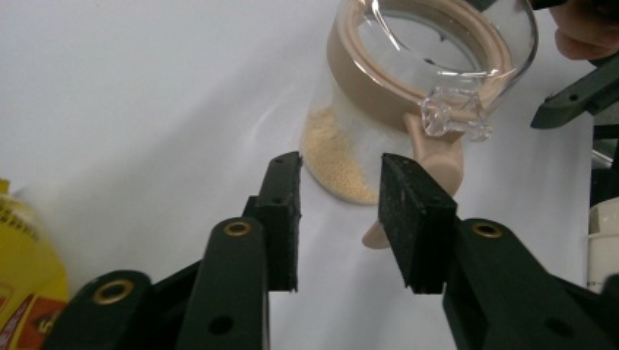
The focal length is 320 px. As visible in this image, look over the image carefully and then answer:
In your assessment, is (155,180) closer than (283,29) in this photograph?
Yes

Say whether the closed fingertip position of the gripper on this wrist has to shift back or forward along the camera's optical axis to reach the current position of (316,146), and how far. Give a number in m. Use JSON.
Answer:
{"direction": "forward", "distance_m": 0.074}

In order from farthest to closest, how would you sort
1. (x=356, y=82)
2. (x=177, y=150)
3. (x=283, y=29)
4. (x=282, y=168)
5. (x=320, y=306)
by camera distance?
1. (x=283, y=29)
2. (x=177, y=150)
3. (x=320, y=306)
4. (x=356, y=82)
5. (x=282, y=168)

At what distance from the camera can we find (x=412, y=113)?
0.389 ft

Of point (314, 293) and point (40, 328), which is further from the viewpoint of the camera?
point (314, 293)

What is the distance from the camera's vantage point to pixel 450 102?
11.0cm

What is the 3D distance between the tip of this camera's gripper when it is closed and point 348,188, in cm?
7.4

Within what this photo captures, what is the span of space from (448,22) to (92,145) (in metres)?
0.202

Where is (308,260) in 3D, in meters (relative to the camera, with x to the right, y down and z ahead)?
(0.000, 0.047, 0.174)

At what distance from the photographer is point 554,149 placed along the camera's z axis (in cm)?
25.1

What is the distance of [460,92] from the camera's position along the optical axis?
0.113 m

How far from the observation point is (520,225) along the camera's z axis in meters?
0.213

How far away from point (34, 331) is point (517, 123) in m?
0.319

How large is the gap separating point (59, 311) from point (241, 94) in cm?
15.3

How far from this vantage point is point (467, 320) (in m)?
0.067

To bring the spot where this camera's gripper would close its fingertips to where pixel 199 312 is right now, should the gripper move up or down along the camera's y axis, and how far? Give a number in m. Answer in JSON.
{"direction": "down", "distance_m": 0.020}

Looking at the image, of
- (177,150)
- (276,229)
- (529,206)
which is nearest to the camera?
(276,229)

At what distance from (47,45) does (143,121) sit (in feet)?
0.286

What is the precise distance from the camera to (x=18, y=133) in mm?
175

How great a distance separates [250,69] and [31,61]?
0.444ft

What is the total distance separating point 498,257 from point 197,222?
0.484 ft

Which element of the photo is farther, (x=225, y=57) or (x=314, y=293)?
(x=225, y=57)

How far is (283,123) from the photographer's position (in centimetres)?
21.2

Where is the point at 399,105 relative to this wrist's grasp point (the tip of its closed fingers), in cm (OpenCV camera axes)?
(2.4, -2.8, 0.7)

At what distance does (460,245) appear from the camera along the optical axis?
7.0 centimetres

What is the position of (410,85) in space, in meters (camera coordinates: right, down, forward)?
(0.038, -0.034, 0.118)

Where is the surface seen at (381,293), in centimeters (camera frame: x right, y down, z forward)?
(4.0, 6.5, 17.4)
